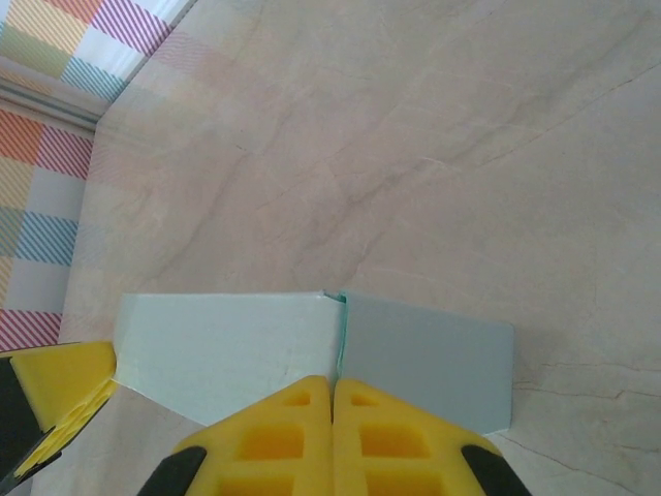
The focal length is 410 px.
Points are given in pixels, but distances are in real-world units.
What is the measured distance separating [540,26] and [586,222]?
0.09 m

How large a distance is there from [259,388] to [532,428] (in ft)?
0.35

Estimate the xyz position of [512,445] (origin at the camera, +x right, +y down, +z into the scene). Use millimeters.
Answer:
(72, 75, 155)

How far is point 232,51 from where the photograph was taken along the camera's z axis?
402 millimetres

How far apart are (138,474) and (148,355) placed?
270 millimetres

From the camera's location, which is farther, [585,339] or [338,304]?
[585,339]

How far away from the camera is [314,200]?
26.7 cm

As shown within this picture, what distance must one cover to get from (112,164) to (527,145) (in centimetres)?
63.5

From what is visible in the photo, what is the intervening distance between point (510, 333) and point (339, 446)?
12.0 cm

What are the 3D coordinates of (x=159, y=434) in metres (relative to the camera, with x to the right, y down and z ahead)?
(-0.146, 0.163, 0.355)

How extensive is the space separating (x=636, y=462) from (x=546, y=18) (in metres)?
0.18

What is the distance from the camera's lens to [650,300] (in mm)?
134

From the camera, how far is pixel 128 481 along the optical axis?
379mm

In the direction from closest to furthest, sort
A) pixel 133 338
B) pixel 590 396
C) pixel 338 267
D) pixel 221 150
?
pixel 590 396
pixel 133 338
pixel 338 267
pixel 221 150

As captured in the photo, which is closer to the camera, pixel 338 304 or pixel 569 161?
pixel 338 304

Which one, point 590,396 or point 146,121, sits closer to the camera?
point 590,396

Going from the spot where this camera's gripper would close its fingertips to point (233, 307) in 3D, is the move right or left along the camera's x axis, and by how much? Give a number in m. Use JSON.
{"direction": "left", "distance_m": 0.032}

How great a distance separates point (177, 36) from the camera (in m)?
0.54

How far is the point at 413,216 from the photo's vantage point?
20.9 cm

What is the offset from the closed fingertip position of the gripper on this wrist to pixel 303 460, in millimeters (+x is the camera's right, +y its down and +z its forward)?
(-5, -4, -33)

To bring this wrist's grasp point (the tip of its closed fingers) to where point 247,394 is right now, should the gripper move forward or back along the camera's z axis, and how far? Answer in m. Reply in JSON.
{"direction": "forward", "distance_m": 0.027}

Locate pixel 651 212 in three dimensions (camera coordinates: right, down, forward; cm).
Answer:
(11.2, -1.3, 13.8)

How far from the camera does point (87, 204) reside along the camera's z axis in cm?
69.7

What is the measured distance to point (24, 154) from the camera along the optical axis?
2.396ft

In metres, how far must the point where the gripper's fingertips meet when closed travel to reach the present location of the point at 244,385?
0.04

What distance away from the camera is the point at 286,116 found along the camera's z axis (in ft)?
1.02

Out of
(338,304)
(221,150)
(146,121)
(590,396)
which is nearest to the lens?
(338,304)
